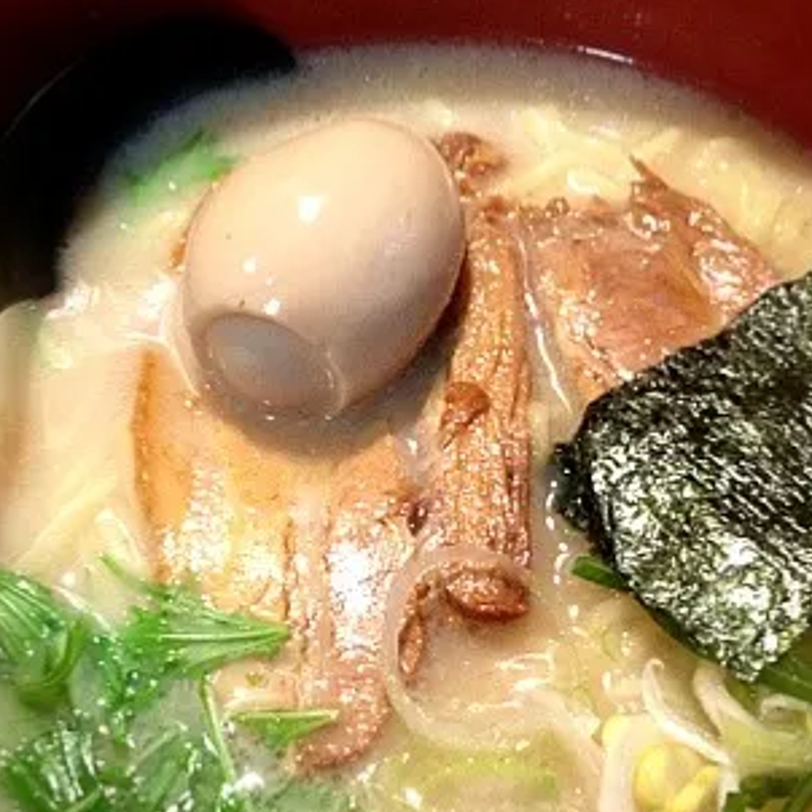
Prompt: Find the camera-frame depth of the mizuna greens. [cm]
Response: 33.1

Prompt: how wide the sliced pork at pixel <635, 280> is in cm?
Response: 3.3

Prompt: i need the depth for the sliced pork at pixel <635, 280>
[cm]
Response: 37.7

